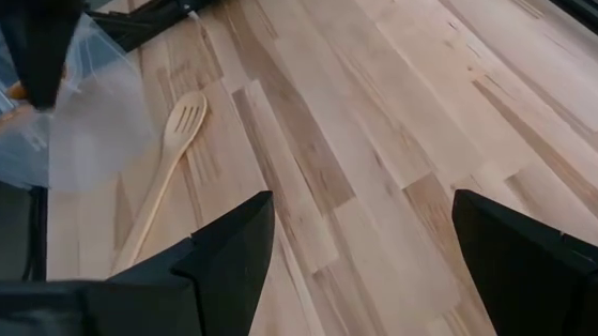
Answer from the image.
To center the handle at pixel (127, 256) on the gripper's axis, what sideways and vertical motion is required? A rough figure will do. Left: 267 millimetres; down: 220 millimetres
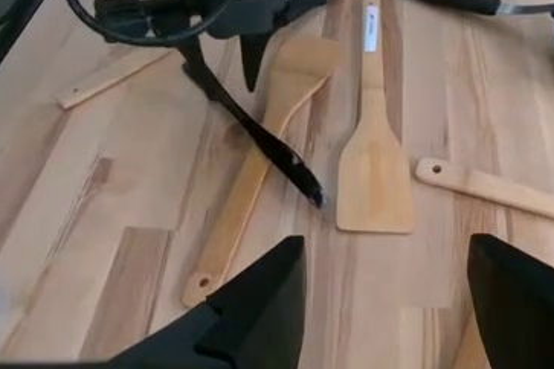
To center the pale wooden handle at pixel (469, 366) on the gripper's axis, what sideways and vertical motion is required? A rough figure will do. Right: 73 millimetres; down: 193 millimetres
